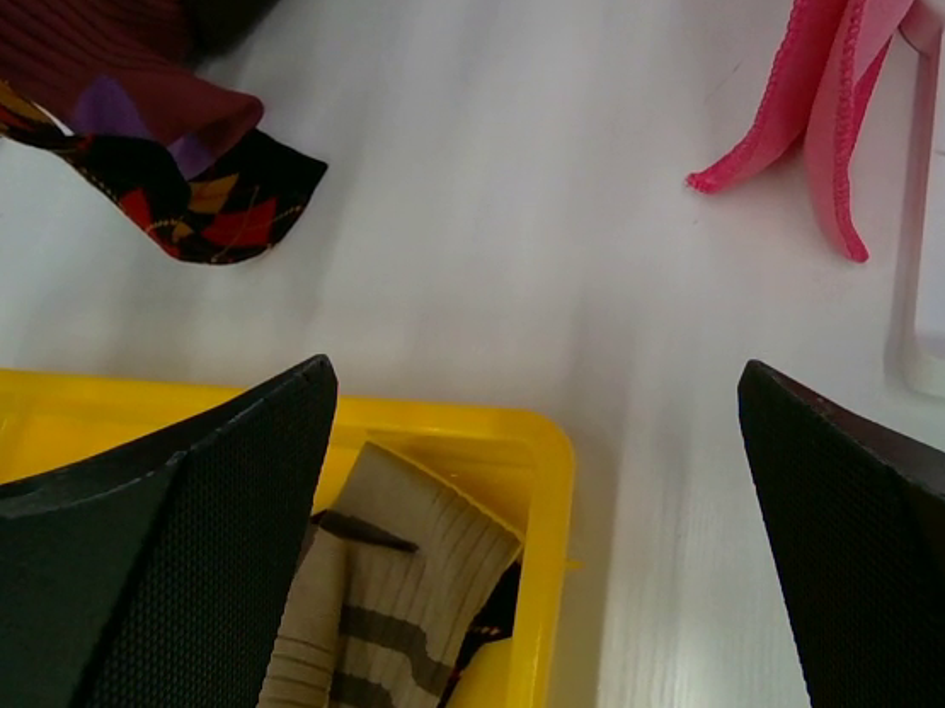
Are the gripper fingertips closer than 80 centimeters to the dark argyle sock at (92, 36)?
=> yes
